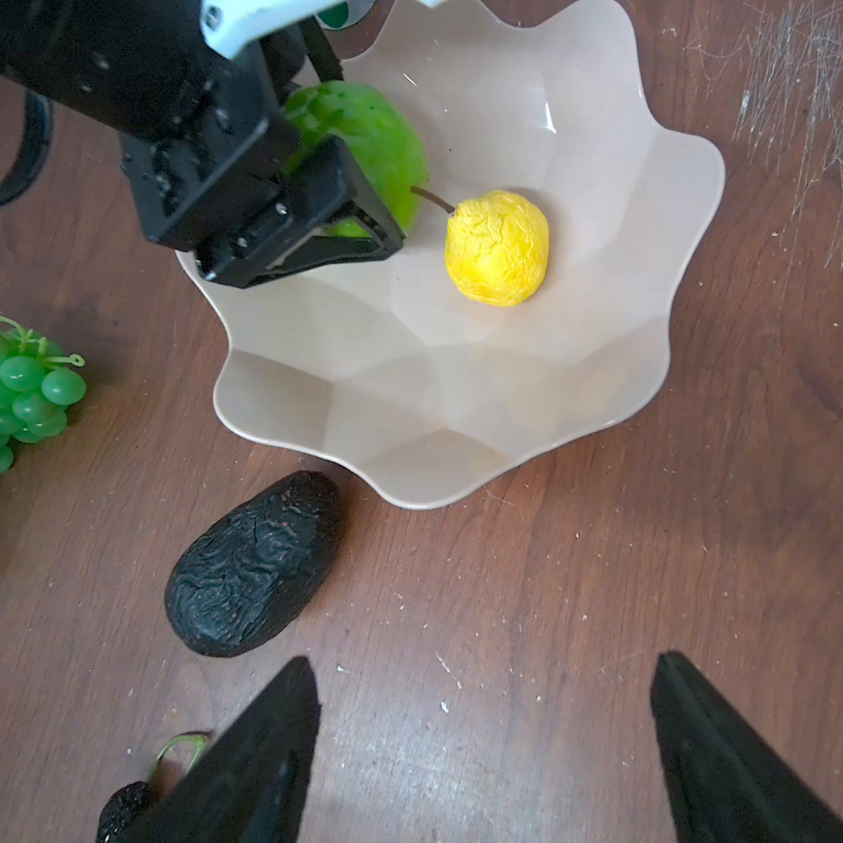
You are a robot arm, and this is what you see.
[request] hey, in this photo is the dark avocado at [247, 574] on the left or right side of the yellow lemon at [495, 226]?
(a) right
(b) left
[reply] (b)
[request] choose one, left or right: which side of the bowl at [416, 384] is the dark avocado at [247, 574] on in the picture?
(a) left
(b) right
[reply] (a)
[request] Do you think the dark avocado at [247, 574] is narrow enough for the gripper fingers if they open to 20mm?
(a) Yes
(b) No
[reply] (b)
[request] Is the 40mm finger gap too small to fit the yellow lemon at [495, 226]?
(a) No
(b) Yes
[reply] (b)
[request] In the image, should the bowl at [416, 384] move up or down to reach the yellow lemon at [495, 226]?
(a) down
(b) up
[reply] (b)
[request] Which way does the yellow lemon at [495, 226] have to go in the picture to reach the dark avocado at [247, 574]? Up or down?
(a) down
(b) up
[reply] (a)
